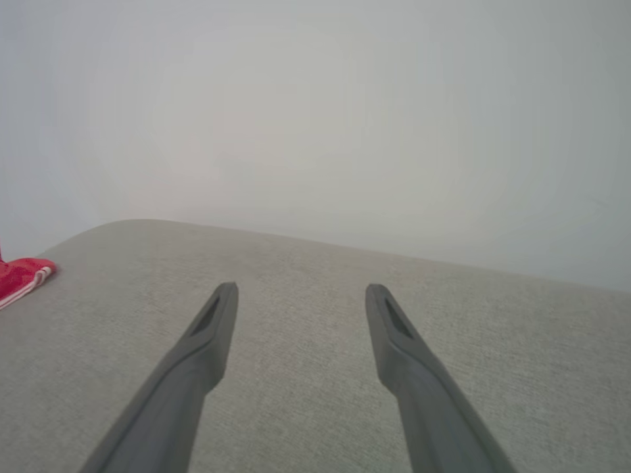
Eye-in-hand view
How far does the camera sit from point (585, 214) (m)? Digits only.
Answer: 0.386
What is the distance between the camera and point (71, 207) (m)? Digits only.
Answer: 0.842
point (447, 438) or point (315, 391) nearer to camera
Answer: point (447, 438)
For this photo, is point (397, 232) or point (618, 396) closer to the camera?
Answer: point (618, 396)
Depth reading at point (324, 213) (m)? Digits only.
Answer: 0.529
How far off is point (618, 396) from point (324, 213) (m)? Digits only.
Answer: 0.398
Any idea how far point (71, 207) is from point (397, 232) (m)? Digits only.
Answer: 0.868
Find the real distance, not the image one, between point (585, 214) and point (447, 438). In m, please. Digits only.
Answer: 0.437
